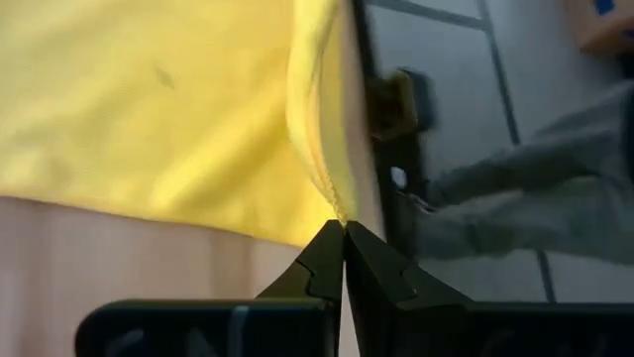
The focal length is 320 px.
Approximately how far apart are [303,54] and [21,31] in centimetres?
16.8

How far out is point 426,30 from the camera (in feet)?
5.15

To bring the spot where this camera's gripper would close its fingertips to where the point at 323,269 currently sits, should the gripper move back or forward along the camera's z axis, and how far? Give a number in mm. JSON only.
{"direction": "back", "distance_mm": 40}

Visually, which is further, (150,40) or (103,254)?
(150,40)

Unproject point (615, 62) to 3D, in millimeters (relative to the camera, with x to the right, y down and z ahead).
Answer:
(2210, -882, 2371)

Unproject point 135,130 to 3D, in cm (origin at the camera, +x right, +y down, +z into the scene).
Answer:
(-11.8, -3.3, 20.5)

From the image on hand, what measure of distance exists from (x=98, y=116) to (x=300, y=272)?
194 millimetres

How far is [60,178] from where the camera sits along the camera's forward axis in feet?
0.60

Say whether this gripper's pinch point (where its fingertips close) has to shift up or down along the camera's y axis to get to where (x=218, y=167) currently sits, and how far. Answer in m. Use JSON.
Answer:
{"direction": "up", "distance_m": 0.029}

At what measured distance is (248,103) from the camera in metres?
0.24

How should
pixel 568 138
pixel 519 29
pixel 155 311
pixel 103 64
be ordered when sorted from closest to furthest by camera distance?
pixel 155 311
pixel 103 64
pixel 568 138
pixel 519 29

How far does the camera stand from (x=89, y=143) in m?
0.19

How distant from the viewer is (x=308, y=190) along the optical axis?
24.7 centimetres

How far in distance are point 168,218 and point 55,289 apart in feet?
0.22

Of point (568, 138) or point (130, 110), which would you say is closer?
point (130, 110)

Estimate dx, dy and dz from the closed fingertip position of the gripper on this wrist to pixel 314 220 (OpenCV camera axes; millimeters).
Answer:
(-14, 11, 134)

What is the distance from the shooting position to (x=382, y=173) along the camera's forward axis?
0.28m

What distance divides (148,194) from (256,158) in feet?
0.24

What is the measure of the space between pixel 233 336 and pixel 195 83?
0.22 metres

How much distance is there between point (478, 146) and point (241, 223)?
158.1 centimetres

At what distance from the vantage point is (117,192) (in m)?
0.19

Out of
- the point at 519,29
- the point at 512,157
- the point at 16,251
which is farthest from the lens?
the point at 519,29

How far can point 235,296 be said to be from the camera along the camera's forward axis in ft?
0.69

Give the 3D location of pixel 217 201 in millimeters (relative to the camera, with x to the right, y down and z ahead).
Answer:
(-69, 14, 217)

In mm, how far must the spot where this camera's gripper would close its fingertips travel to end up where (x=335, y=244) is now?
26

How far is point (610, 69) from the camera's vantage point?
2319 millimetres

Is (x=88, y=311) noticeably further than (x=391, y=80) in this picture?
No
